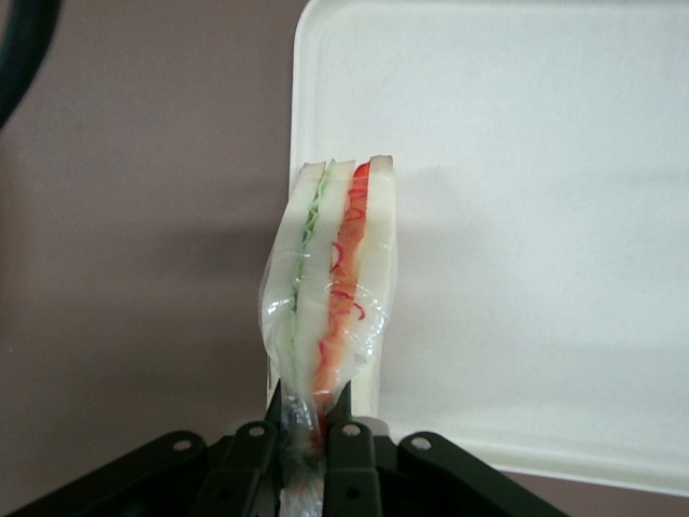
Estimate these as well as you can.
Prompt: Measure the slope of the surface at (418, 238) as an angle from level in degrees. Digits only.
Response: 1

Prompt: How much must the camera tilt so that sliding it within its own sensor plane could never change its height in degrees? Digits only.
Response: 14

